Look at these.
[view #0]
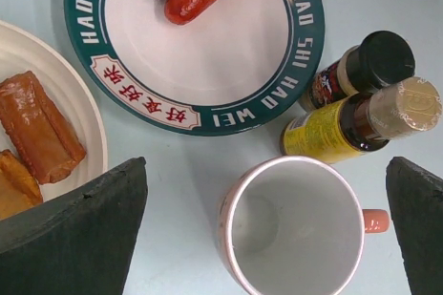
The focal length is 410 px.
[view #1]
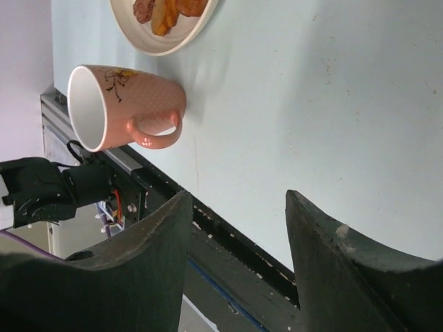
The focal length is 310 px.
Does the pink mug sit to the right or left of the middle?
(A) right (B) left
(B) left
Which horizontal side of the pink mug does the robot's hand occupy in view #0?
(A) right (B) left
(B) left
